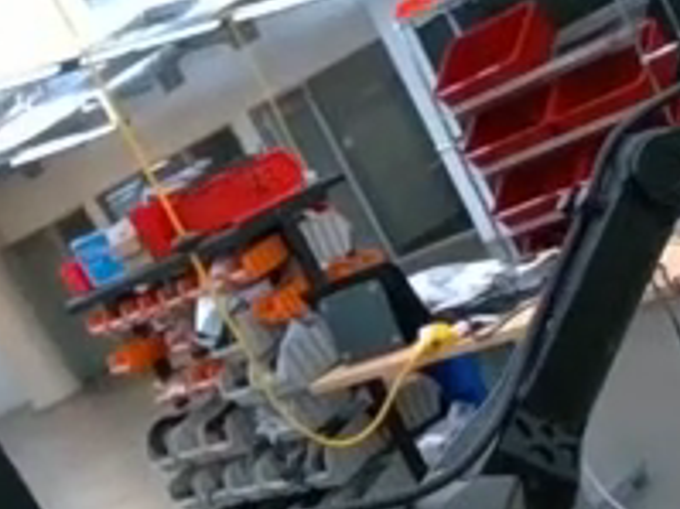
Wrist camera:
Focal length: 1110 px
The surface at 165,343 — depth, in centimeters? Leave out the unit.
373.0
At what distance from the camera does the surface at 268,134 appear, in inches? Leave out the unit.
225.0
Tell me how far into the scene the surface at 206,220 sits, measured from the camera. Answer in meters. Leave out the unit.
3.275
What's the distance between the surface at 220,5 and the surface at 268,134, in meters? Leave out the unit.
0.634
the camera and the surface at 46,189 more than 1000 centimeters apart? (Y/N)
N
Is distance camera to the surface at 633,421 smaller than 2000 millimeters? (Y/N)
N
